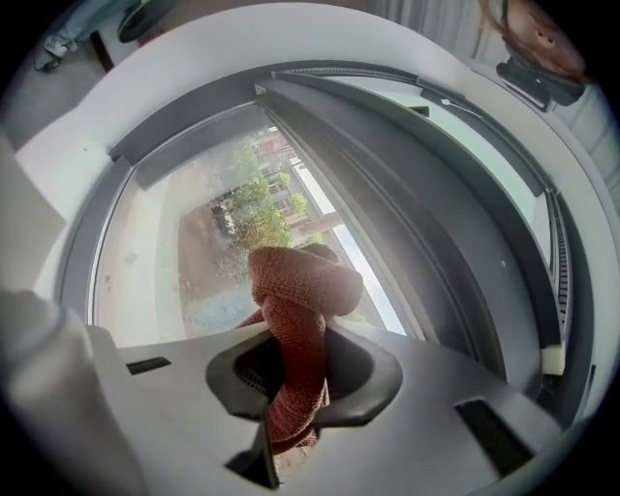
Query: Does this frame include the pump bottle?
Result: nope
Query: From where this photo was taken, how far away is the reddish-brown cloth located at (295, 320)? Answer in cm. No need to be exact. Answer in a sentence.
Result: The camera is separated from the reddish-brown cloth located at (295, 320) by 7 cm.
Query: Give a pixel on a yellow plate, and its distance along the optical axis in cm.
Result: I can't tell, because I don't see any yellow plate.
